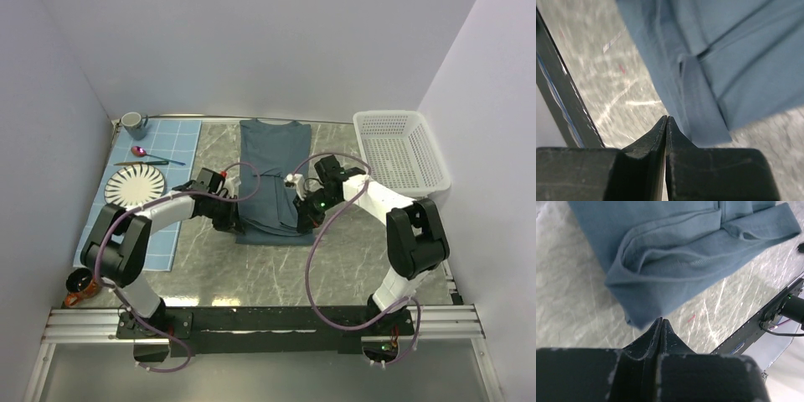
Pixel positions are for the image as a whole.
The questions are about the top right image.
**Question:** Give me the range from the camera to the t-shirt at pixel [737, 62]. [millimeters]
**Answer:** 188 millimeters

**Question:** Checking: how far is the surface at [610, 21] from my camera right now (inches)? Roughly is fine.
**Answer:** 10 inches

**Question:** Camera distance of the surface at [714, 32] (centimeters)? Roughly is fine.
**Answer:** 19 centimeters

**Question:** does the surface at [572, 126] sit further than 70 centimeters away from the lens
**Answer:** No

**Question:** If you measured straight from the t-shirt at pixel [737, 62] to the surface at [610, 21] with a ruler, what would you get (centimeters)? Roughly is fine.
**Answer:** 21 centimeters

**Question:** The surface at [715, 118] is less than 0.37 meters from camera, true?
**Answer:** Yes

